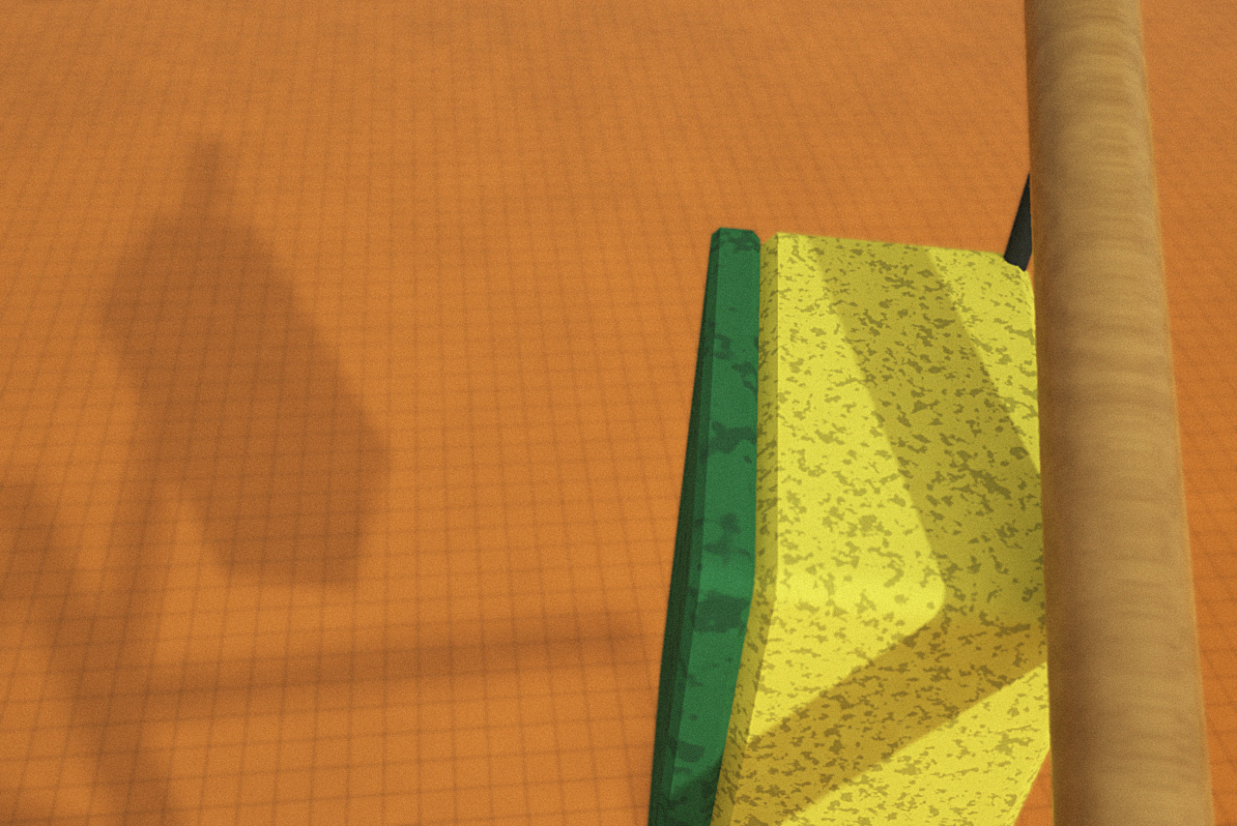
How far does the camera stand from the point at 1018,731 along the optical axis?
0.433ft

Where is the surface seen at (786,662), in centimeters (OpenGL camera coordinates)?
(1.6, -2.4, -12.8)

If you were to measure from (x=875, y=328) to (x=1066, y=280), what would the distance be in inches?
1.15

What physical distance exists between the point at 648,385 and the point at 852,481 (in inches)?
15.34

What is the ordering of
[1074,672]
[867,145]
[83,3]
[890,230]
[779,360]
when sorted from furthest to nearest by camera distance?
1. [83,3]
2. [867,145]
3. [890,230]
4. [779,360]
5. [1074,672]

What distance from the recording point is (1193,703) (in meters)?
0.104

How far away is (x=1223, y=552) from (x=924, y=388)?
1.239 feet

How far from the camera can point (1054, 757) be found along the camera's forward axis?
106mm

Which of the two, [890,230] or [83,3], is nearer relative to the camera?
[890,230]

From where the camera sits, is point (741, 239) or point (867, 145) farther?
point (867, 145)

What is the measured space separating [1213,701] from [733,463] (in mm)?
350

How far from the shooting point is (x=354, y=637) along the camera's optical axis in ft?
1.388

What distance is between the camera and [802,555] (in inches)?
4.87

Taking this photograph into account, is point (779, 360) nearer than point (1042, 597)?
No

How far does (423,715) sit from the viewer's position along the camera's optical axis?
403 mm

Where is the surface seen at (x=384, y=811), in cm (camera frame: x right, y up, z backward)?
(-6.6, -11.3, -37.9)

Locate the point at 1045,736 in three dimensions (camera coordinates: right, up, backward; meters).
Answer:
(0.042, -0.032, -0.132)

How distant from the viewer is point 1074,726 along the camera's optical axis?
105mm

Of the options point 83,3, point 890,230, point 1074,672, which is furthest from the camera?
point 83,3

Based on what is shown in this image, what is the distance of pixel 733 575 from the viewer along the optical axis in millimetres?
122

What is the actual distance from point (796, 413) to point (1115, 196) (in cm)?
3.7

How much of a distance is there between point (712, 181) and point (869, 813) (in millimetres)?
511

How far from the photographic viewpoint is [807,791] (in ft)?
0.466
